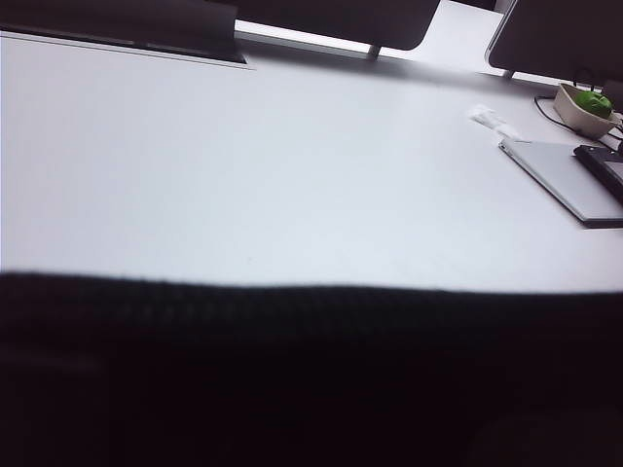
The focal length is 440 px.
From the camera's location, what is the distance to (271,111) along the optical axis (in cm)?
63.7

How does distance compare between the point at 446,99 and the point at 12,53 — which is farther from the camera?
the point at 446,99

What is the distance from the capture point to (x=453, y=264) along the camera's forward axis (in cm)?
49.0

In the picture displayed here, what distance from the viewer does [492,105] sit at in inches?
37.93

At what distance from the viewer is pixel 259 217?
1.479ft

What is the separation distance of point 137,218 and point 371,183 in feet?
0.95

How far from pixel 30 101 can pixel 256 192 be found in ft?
0.87

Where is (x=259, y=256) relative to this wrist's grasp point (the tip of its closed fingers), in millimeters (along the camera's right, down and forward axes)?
(-47, -18, 313)

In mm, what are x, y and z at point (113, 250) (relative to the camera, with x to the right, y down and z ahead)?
(-169, 13, 364)

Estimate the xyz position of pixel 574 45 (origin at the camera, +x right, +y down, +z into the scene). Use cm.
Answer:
(60.2, -44.8, 104.7)

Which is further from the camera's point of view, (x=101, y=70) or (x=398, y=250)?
(x=101, y=70)

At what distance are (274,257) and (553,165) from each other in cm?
59.8

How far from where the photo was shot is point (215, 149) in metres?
0.52

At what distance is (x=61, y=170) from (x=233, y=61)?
1.291ft

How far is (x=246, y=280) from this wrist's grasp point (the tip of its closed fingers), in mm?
292

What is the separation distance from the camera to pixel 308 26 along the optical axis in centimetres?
82.8

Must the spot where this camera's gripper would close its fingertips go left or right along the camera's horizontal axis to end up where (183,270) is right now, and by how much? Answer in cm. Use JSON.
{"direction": "left", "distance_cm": 10.5}

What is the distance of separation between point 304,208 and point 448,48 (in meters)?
0.99

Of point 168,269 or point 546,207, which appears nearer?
point 168,269

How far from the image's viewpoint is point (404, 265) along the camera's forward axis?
463 millimetres

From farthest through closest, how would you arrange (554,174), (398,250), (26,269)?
(554,174) > (398,250) > (26,269)

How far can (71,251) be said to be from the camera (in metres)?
0.35

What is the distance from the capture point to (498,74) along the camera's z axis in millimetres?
1168

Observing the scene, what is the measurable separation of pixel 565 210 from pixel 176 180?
56.5cm

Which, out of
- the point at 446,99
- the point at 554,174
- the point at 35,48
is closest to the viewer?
the point at 35,48

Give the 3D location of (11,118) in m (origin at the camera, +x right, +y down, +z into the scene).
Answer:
(-0.315, -0.119, 0.452)
